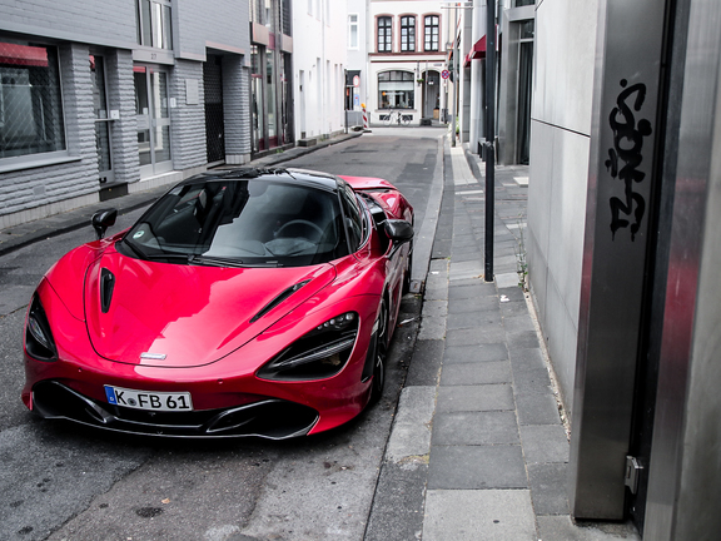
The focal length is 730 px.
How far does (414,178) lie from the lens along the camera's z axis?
56.9 ft

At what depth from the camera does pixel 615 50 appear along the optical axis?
103 inches

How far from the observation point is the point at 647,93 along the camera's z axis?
262cm

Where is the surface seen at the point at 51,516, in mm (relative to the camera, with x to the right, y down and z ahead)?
(-1331, 1061, 3113)

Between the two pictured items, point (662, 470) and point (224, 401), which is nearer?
point (662, 470)

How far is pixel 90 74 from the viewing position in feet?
41.6

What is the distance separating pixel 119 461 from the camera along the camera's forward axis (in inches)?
142

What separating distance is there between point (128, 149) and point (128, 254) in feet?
33.5

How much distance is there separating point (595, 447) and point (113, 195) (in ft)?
39.9

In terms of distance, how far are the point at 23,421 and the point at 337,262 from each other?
2022 millimetres

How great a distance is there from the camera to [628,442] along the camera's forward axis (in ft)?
9.53

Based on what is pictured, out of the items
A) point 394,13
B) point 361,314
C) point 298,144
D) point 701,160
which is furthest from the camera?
point 394,13

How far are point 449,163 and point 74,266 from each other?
17841 millimetres

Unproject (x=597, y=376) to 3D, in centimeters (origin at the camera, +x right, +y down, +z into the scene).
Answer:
(94, 42, 287)

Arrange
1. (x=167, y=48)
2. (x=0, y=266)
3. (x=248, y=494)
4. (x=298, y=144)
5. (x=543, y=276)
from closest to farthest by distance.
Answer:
(x=248, y=494) → (x=543, y=276) → (x=0, y=266) → (x=167, y=48) → (x=298, y=144)

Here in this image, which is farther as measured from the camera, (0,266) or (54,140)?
(54,140)

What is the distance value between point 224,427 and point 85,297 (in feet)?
3.75

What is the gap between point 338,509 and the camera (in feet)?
10.7

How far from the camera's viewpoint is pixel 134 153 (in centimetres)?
1431

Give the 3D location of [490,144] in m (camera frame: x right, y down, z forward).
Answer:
(1.24, -1.21, 6.96)

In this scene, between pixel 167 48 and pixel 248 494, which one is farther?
pixel 167 48

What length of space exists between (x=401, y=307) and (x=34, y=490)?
3854mm

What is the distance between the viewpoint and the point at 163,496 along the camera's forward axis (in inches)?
130
